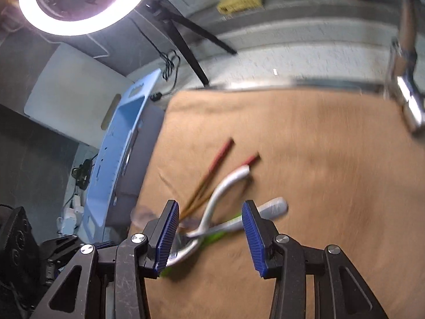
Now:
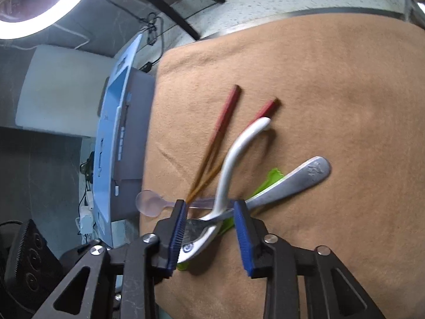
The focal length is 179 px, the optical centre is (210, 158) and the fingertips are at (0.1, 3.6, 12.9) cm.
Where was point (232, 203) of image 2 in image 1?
[213, 225]
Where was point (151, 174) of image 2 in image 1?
[148, 193]
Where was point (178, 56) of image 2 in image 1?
[188, 100]
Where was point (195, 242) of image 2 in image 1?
[179, 252]
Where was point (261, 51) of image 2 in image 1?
[254, 114]
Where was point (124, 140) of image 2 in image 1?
[129, 160]
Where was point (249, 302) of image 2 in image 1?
[217, 306]
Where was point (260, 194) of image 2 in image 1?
[235, 222]
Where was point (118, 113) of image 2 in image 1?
[129, 136]
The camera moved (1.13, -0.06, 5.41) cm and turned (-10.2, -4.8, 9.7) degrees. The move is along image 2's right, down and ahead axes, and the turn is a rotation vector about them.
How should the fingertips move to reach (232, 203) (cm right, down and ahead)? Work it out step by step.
In image 1: (213, 225)
Lens distortion: too large to triangulate
Depth by eye ≈ 15.1 cm
Right of the camera = (x − centre x) × depth ÷ focal length = (232 − 210) × 15.1 ÷ 179 = 1.9 cm
Down from the camera = (y − centre y) × depth ÷ focal length = (203 − 158) × 15.1 ÷ 179 = 3.8 cm
Offset = (right, down, depth) − fingertips = (1.9, 3.8, 15.1) − (0.1, 3.6, 12.9) = (1.8, 0.2, 2.2) cm
Between the fingers? no
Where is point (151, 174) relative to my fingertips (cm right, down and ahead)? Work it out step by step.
In image 1: (148, 193)
Lens distortion: small
With the camera's turn undone = (148, 193) rotated by (10.2, 4.8, -9.7) degrees = (169, 169)
Parallax in x = 169 − 151 = 18 px
Pixels from centre = 169 − 210 = -41 px
Depth = (focal length × move right − pixels from centre × move ahead) ÷ parallax = (179 × 1.13 − (-41) × 5.41) ÷ 18 = (202.27 − (-221.81)) ÷ 18 = 424.08 ÷ 18 = 23.6 cm
Right of the camera ≈ -8.1 cm
Down from the camera ≈ 2.2 cm
Offset = (right, down, depth) − fingertips = (-8.1, 2.2, 23.6) − (0.1, 3.6, 12.9) = (-8.2, -1.4, 10.7) cm
Between the fingers? no
